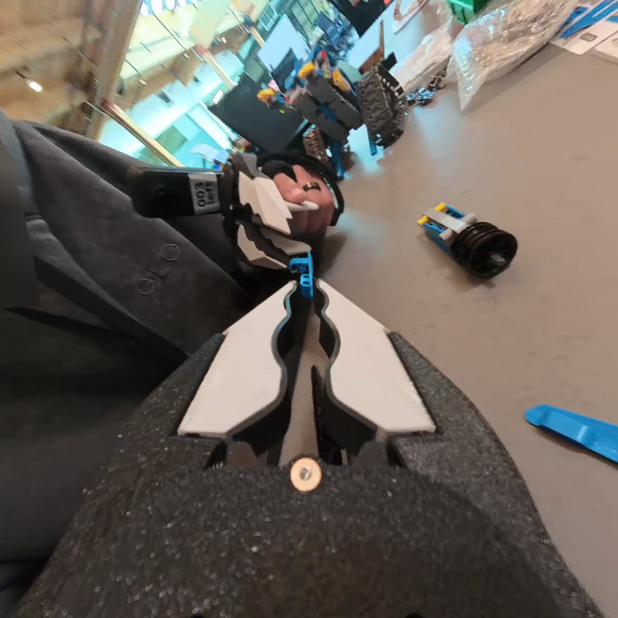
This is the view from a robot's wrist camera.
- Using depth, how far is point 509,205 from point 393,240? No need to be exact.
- The distance is about 4 inches.
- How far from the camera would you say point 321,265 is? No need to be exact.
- The camera is 13 inches from point 321,265.
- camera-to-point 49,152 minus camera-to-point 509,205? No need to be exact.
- Close to 3 inches.
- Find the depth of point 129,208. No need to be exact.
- 12 inches from the camera.
